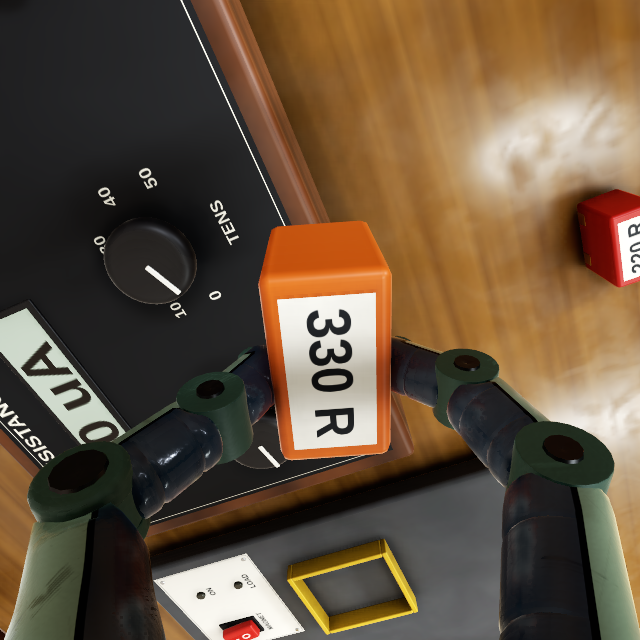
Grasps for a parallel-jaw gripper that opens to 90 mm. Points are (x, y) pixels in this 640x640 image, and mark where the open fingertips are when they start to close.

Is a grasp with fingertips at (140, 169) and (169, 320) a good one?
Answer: Yes

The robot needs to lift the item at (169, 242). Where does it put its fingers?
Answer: [[100, 198], [216, 298]]

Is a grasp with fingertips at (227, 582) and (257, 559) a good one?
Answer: No

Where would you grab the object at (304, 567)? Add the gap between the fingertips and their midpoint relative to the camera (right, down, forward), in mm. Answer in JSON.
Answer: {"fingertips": [[366, 566], [422, 560]], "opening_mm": 42, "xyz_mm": [56, 183, 337]}

